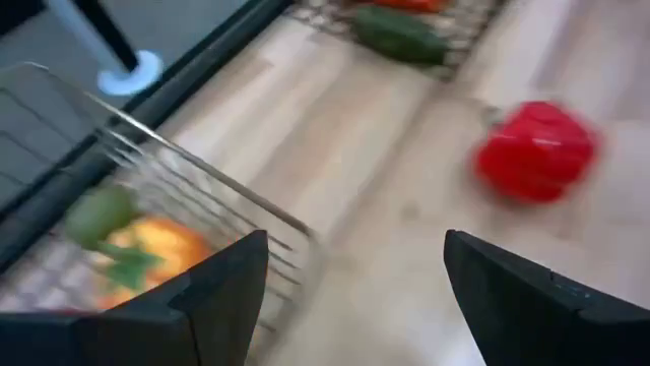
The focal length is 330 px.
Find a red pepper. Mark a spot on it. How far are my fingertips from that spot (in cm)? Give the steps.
Where the fingertips would meet: pixel (358, 243), depth: about 11.0 cm
Red pepper: pixel (535, 156), depth: about 24.6 cm
Ahead = object depth - fingertip depth = 24.6 - 11.0 = 13.6 cm
Right of the fingertips: about 14.6 cm
Down from the fingertips: about -4.2 cm
Distance = sqrt(ahead^2 + right^2 + down^2) = sqrt(13.6^2 + 14.6^2 + (-4.2)^2) = 20.4 cm
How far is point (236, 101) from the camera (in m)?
0.377
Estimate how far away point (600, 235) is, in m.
0.276
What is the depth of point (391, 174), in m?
0.318
